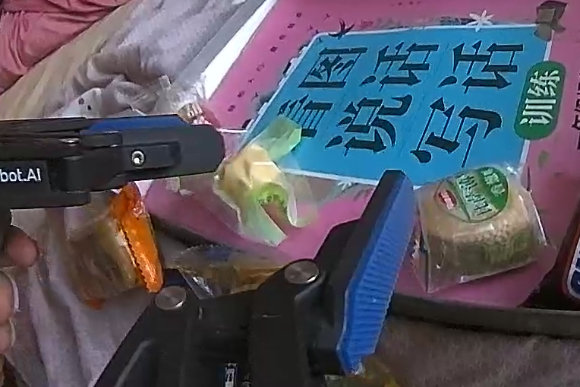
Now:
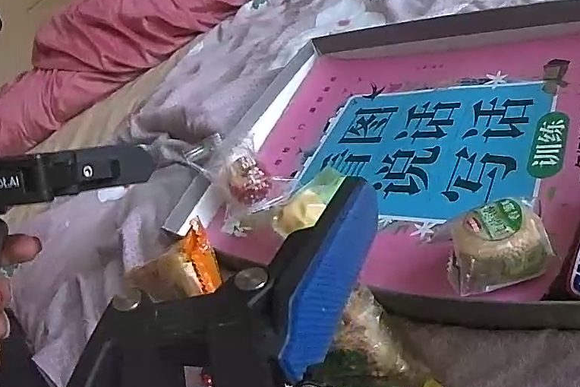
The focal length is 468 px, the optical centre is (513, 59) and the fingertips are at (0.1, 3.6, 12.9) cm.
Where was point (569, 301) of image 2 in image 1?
[569, 310]
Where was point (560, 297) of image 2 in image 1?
[556, 302]
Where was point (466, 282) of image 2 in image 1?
[435, 273]
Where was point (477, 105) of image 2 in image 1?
[458, 48]
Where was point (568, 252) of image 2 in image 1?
[565, 241]
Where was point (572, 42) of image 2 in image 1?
out of view
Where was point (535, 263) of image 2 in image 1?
[522, 250]
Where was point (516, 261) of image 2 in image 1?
[499, 248]
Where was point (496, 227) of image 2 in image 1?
[475, 204]
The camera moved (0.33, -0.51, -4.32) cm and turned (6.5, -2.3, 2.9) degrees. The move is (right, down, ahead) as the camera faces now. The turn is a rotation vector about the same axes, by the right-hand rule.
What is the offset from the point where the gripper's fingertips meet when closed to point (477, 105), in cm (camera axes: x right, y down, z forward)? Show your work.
Same point in image 1: (458, 48)
Lens distortion: small
Without the rotation = (458, 48) rotated by (-6.5, 2.3, -2.9) degrees = (478, 103)
Parallax in y = 103 - 105 = -2 px, too small to triangulate
Depth by eye ≈ 30.8 cm
Right of the camera = (x - centre x) × depth / focal length = (477 - 513) × 30.8 / 468 = -2.4 cm
Down from the camera = (y - centre y) × depth / focal length = (105 - 59) × 30.8 / 468 = 3.0 cm
Offset = (right, down, depth) - fingertips = (-2.4, 3.0, 30.8) - (0.1, 3.6, 12.9) = (-2.5, -0.6, 17.9) cm
Is that point where the fingertips would close? no
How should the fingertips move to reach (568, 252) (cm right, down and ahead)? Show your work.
Same point in image 1: (565, 241)
Lens distortion: too large to triangulate
Depth by eye ≈ 18.1 cm
Right of the camera ≈ 2.3 cm
Down from the camera ≈ 8.0 cm
Offset = (right, down, depth) - fingertips = (2.3, 8.0, 18.1) - (0.1, 3.6, 12.9) = (2.2, 4.4, 5.2) cm
Is that point where the fingertips would close? no
